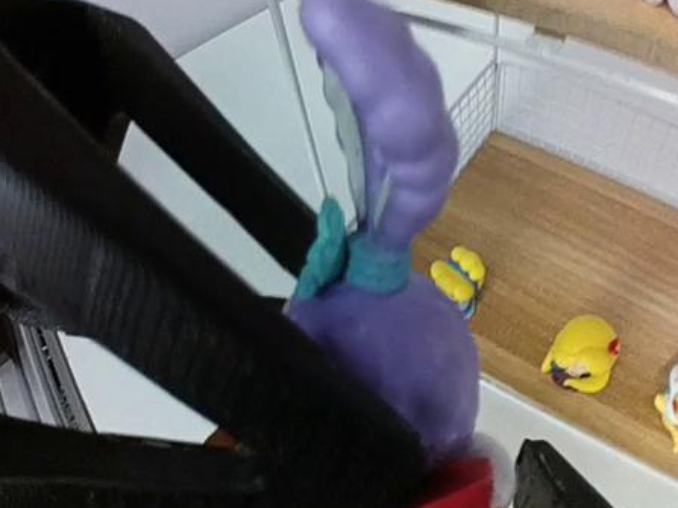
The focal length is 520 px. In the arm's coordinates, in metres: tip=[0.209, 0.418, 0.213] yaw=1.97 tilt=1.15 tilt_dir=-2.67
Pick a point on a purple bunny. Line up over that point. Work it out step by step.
Purple bunny: at (378, 316)
Where the gripper would land: (348, 477)
Gap right in the picture ~ 0.011 m
Gap up in the picture ~ 0.016 m
Picture right, in the arm's axes = (cos(yaw), sin(yaw)) = (cos(1.97), sin(1.97)) = (-0.389, 0.921)
Picture up, in the arm's axes = (-sin(yaw), cos(yaw)) = (-0.921, -0.389)
Move = gap right * picture right + gap up * picture up = 0.011 * (-0.389, 0.921) + 0.016 * (-0.921, -0.389) = (-0.019, 0.004) m
New position = tip + move = (0.209, 0.418) + (-0.019, 0.004) = (0.190, 0.422) m
Distance to move = sqrt((-0.019)**2 + 0.004**2) = 0.019 m
Already lined up (within 0.02 m)? 0.019 < 0.02, so yes
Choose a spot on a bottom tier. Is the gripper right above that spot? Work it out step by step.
Bottom tier: at (569, 241)
Where the gripper would land: (348, 477)
Gap right in the picture ~ 0.127 m
Gap up in the picture ~ 0.181 m
Picture right, in the arm's axes = (cos(yaw), sin(yaw)) = (cos(1.97), sin(1.97)) = (-0.389, 0.921)
Picture up, in the arm's axes = (-sin(yaw), cos(yaw)) = (-0.921, -0.389)
Move = gap right * picture right + gap up * picture up = 0.127 * (-0.389, 0.921) + 0.181 * (-0.921, -0.389) = (-0.216, 0.047) m
New position = tip + move = (0.209, 0.418) + (-0.216, 0.047) = (-0.007, 0.465) m
Distance to move = sqrt((-0.216)**2 + 0.047**2) = 0.221 m
Lined up (within 0.02 m)? 0.221 >= 0.02, so no
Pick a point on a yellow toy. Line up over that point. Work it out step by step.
Yellow toy: at (583, 355)
Where the gripper would land: (348, 477)
Gap right in the picture ~ 0.099 m
Gap up in the picture ~ 0.076 m
Picture right, in the arm's axes = (cos(yaw), sin(yaw)) = (cos(1.97), sin(1.97)) = (-0.389, 0.921)
Picture up, in the arm's axes = (-sin(yaw), cos(yaw)) = (-0.921, -0.389)
Move = gap right * picture right + gap up * picture up = 0.099 * (-0.389, 0.921) + 0.076 * (-0.921, -0.389) = (-0.109, 0.062) m
New position = tip + move = (0.209, 0.418) + (-0.109, 0.062) = (0.100, 0.480) m
Distance to move = sqrt((-0.109)**2 + 0.062**2) = 0.125 m
Already lined up (within 0.02 m)? 0.125 >= 0.02, so no
